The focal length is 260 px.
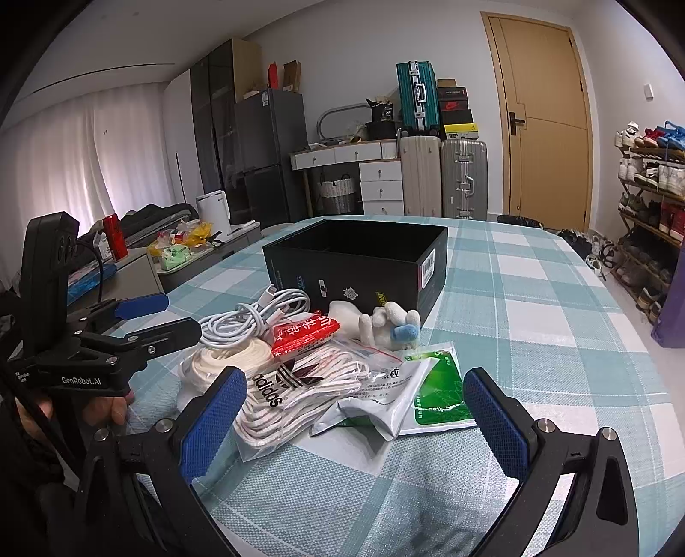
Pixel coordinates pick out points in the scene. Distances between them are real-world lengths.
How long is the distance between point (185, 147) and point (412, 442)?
3.70 meters

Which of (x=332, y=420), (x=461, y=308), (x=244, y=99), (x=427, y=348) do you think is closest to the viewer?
(x=332, y=420)

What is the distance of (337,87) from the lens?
76.75 inches

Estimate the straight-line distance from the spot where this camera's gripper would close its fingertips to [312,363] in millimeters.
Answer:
61

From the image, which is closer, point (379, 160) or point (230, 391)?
point (230, 391)

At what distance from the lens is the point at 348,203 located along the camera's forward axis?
86.16 inches

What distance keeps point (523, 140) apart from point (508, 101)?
378 mm

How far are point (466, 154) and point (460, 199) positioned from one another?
0.34m

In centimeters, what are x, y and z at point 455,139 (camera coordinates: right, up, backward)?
(73.2, 114.8, -157.1)

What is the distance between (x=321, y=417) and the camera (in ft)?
0.50

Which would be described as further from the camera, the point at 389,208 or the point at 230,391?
the point at 389,208

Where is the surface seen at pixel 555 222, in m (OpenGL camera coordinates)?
(1.881, 0.697, -1.872)

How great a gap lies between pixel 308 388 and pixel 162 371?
0.19 m

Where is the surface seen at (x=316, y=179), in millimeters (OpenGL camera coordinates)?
(-380, 1137, -2353)

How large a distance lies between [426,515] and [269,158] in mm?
2628

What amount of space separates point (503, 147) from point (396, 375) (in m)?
2.46

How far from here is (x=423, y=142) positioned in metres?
1.64

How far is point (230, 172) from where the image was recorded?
2421 millimetres

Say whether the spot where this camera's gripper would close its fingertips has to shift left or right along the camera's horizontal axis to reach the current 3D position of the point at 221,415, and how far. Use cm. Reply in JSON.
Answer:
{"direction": "left", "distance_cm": 5.0}

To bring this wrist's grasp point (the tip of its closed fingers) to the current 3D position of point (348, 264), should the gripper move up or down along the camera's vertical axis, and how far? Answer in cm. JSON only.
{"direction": "up", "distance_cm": 6.4}

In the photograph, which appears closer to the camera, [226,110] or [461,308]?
[461,308]

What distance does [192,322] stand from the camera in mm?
148

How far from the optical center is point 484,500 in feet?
0.32

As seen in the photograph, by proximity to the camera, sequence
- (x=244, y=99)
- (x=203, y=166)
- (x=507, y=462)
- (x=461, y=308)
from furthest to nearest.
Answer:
(x=203, y=166), (x=244, y=99), (x=461, y=308), (x=507, y=462)

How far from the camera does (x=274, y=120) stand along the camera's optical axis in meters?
1.92

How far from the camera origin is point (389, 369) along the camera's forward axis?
0.557 ft

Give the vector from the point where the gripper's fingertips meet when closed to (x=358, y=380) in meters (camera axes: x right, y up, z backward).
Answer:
(0.001, -0.017, -0.034)
